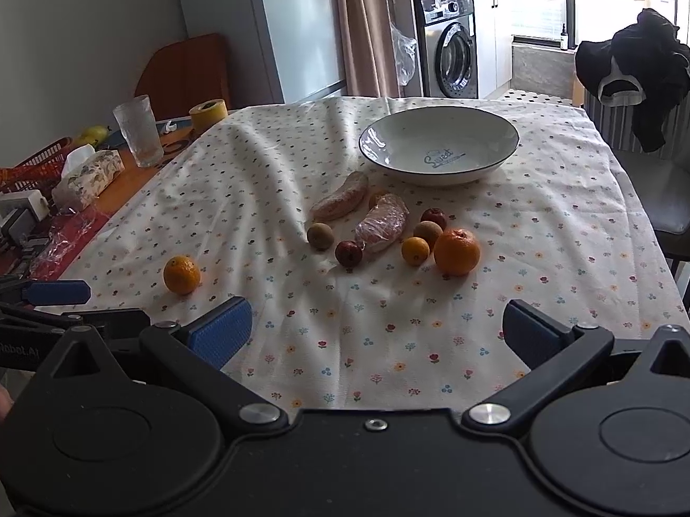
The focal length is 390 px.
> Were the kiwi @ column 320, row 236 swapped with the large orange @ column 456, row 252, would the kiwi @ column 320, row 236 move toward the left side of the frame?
no
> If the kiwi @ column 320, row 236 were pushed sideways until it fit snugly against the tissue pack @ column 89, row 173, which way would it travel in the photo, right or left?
left
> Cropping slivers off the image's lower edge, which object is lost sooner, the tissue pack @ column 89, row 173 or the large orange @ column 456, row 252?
the large orange
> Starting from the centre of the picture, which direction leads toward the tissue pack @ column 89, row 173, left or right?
left
